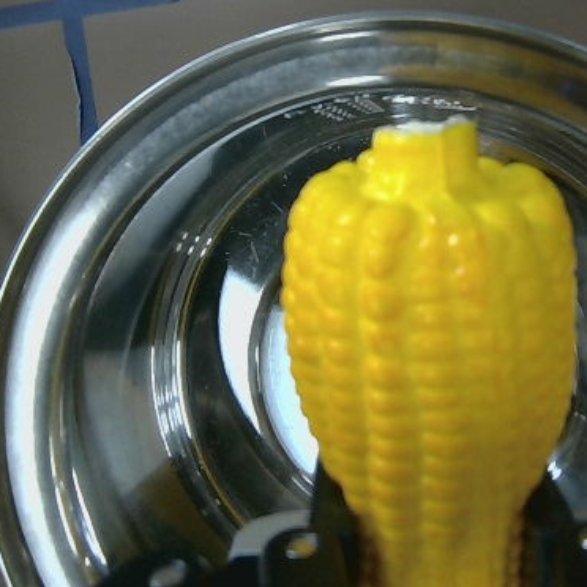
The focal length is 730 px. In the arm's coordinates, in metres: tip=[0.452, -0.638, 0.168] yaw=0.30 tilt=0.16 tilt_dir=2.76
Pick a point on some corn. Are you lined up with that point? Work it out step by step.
Corn: at (429, 284)
Spot straight below the gripper: (427, 480)
Gap right in the image ≈ 0.004 m
Gap up in the image ≈ 0.047 m
Image right, in the arm's axes = (cos(yaw), sin(yaw)) = (cos(0.30), sin(0.30)) = (0.955, 0.296)
Image up, in the arm's axes = (-sin(yaw), cos(yaw)) = (-0.296, 0.955)
Move = gap right * image right + gap up * image up = 0.004 * (0.955, 0.296) + 0.047 * (-0.296, 0.955) = (-0.010, 0.046) m
Target = tip + move = (0.452, -0.638) + (-0.010, 0.046) = (0.442, -0.592) m
Distance to move = sqrt((-0.010)^2 + 0.046^2) = 0.047 m
Lined up (within 0.02 m)? 0.047 >= 0.02, so no
